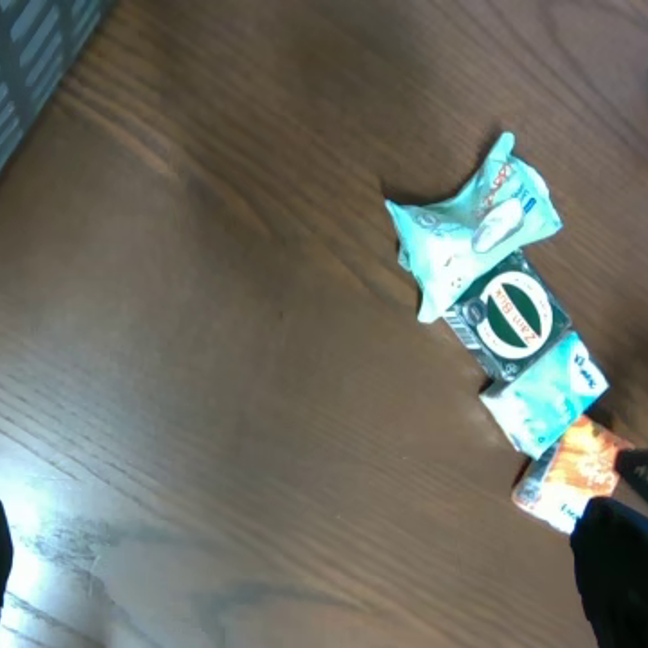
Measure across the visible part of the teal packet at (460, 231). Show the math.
Actual span ~ 10.5 cm
Edge pixels: (402, 265), (544, 183)
Span in pixels = sqrt((544 - 402)**2 + (265 - 183)**2) = 164 px
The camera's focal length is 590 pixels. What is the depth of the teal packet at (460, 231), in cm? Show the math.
Depth = focal length * actual span / span in pixels = 590 * 10.5 / 164 = 37.8 cm
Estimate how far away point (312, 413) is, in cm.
36.9
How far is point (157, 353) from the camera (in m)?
0.346
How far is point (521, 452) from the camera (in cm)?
40.5
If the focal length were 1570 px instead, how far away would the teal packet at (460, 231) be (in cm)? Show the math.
Depth = focal length * actual span / span in pixels = 1570 * 10.5 / 164 = 100.5 cm
